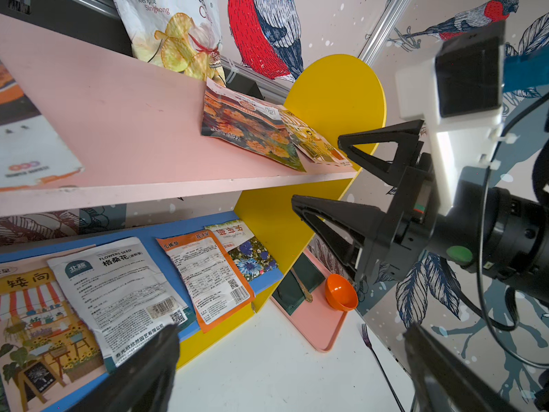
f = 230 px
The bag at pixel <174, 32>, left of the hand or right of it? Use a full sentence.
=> The bag at pixel <174, 32> is positioned to the gripper's left.
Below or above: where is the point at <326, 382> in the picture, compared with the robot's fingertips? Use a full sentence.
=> The point at <326, 382> appears below the robot's fingertips in the picture.
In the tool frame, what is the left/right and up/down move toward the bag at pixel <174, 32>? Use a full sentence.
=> The sideways and vertical offset from the gripper's axis to the bag at pixel <174, 32> is 0.16 metres left and 0.14 metres up.
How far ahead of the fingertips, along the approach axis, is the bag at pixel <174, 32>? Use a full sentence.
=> Depth-wise, along the approach, the bag at pixel <174, 32> lies in front of the fingers by 0.30 metres.
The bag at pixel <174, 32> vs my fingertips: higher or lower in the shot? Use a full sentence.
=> The bag at pixel <174, 32> is higher in the shot.
